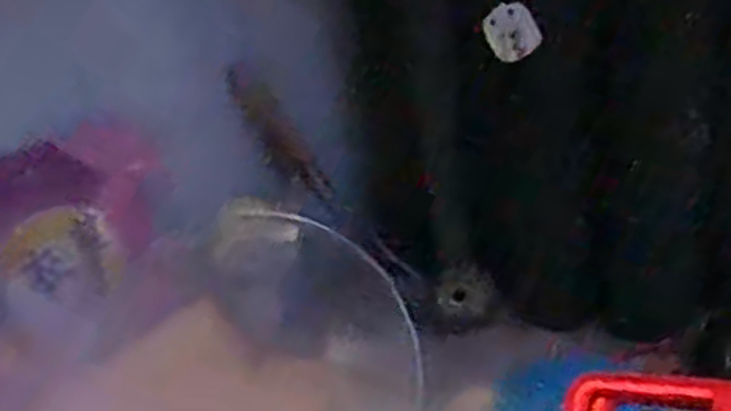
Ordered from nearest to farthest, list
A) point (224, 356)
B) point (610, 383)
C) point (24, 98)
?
1. point (610, 383)
2. point (24, 98)
3. point (224, 356)

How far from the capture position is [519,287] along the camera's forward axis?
3.576ft

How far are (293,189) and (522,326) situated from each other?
0.312 metres

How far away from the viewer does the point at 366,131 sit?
104.0cm

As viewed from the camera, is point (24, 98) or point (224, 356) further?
point (224, 356)

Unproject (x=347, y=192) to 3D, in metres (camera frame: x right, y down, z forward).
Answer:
(-0.020, -0.015, 1.089)

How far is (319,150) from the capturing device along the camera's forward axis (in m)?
1.066

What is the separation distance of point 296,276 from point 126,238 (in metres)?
0.195

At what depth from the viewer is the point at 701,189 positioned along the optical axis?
1.021 meters

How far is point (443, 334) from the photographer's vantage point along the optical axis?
112.6cm

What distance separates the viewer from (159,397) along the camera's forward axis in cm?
108.9

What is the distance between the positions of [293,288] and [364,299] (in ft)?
0.276

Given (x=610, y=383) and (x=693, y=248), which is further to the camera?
(x=693, y=248)

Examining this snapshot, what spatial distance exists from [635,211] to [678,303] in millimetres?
133

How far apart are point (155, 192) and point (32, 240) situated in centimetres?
13.7

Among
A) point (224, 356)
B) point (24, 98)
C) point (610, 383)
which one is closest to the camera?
point (610, 383)

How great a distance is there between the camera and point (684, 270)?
3.517 ft

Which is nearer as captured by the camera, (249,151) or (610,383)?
(610,383)

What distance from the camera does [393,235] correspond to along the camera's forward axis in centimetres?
110.6

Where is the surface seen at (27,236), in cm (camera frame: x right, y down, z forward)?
(-36.1, 3.3, 104.7)

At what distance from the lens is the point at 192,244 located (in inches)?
43.34

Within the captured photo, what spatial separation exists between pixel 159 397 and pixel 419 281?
12.66 inches

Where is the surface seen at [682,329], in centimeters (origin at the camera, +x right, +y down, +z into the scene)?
(37.1, 14.6, 107.3)
